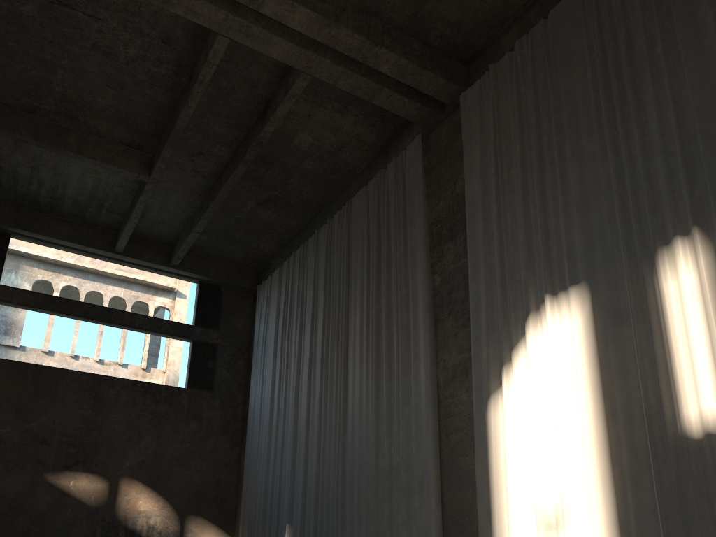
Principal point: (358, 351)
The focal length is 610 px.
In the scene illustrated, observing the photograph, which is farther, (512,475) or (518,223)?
(518,223)

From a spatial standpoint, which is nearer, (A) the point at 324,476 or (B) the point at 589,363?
(B) the point at 589,363

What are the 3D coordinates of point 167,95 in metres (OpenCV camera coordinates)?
(-3.51, -4.72, 11.33)

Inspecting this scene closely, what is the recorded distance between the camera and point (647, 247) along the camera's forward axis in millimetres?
6618

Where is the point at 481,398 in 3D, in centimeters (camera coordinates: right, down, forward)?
(169, 64, 842)

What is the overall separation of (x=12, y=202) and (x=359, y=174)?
27.6 feet

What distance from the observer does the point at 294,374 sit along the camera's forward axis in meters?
14.0

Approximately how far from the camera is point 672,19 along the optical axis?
6947 mm

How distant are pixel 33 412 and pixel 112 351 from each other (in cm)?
2875

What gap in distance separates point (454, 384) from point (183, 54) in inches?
282

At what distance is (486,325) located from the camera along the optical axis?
8574 millimetres

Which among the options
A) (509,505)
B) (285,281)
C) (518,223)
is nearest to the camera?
(509,505)

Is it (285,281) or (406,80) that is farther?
(285,281)

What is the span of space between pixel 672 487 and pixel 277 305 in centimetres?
1132

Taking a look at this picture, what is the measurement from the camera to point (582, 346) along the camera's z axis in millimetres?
7095

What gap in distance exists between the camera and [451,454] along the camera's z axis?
8.99 meters

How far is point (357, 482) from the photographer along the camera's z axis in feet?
35.2

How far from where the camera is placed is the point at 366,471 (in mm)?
10580

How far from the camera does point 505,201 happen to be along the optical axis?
28.8ft

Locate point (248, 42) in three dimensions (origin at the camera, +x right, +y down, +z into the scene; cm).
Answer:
(-169, -477, 948)

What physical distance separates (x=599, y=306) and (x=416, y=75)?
17.5 feet

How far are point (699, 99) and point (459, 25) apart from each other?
4.68 metres

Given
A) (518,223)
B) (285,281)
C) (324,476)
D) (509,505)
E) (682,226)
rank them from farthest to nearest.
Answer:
(285,281) > (324,476) > (518,223) > (509,505) > (682,226)
